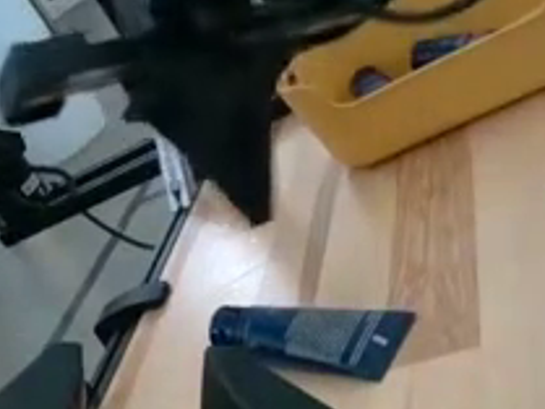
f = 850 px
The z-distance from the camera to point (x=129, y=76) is 14 inches.
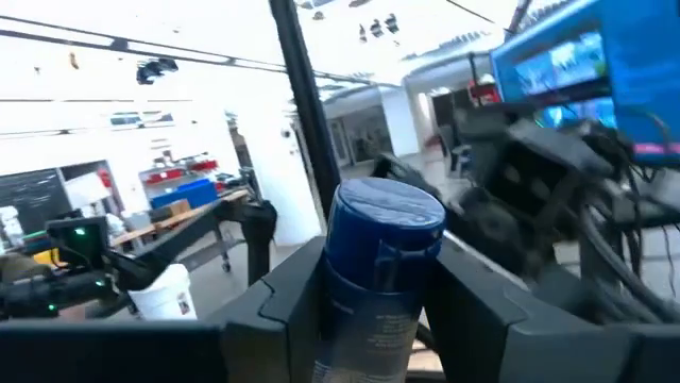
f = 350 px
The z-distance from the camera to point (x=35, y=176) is 136 inches.
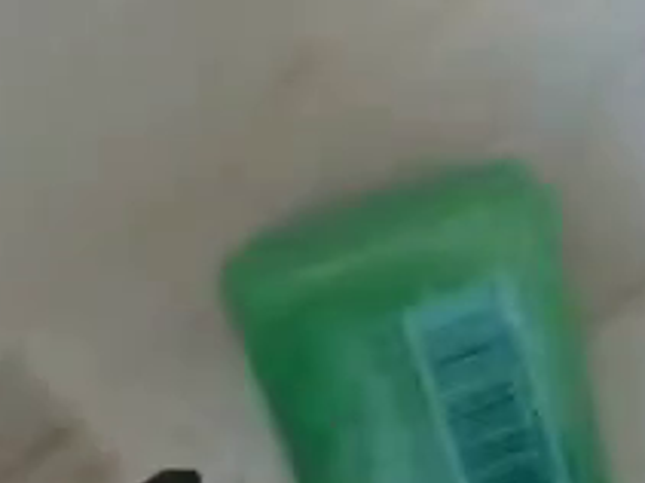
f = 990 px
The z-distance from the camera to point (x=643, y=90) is 5 inches.
